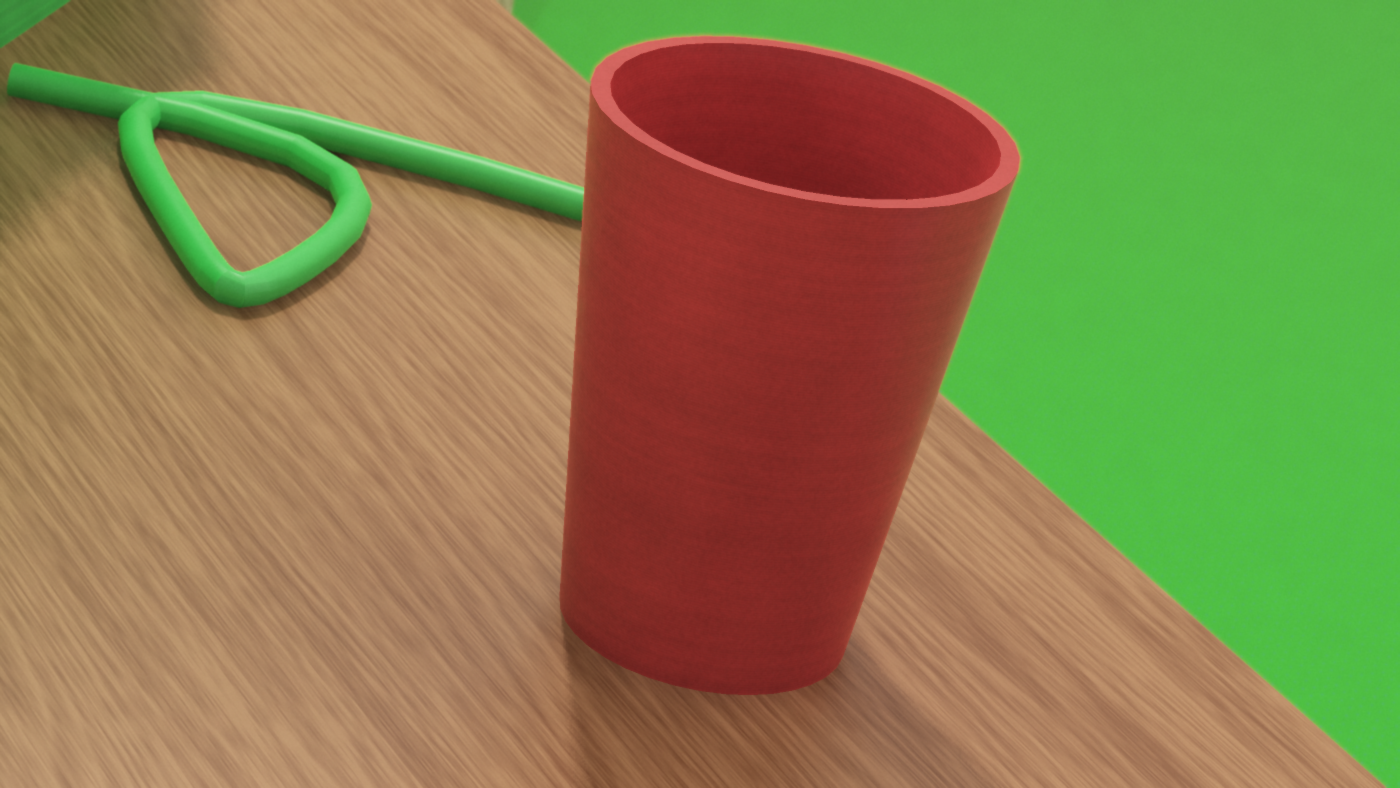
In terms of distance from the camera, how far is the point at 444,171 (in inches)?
32.09

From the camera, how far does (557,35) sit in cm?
318.8

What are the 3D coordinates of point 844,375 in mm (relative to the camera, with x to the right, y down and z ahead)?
(21, -3, 622)

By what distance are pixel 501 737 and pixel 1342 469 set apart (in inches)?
84.16

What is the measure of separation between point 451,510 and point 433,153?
14.2 centimetres

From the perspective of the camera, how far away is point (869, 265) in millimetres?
612

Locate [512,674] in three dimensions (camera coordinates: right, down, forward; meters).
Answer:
(-0.029, 0.043, 0.643)

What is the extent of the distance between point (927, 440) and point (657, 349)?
13.5 cm

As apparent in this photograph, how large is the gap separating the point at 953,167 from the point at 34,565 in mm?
155

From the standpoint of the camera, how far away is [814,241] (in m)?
0.608

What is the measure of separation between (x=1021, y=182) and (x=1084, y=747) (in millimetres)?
2444

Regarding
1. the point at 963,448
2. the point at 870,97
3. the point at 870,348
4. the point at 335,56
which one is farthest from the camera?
the point at 335,56

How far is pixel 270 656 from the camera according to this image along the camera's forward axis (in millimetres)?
634

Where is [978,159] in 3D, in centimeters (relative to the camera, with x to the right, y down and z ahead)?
(4.3, -3.6, 64.6)

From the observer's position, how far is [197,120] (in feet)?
2.663

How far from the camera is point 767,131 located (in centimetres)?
66.6

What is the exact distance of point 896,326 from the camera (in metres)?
0.621

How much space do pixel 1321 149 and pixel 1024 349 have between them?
565mm

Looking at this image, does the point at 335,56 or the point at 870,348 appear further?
the point at 335,56

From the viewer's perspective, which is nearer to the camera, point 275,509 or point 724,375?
point 724,375

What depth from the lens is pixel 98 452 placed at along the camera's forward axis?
686 millimetres

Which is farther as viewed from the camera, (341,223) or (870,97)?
(341,223)

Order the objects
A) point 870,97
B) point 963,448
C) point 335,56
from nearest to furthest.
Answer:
point 870,97 → point 963,448 → point 335,56
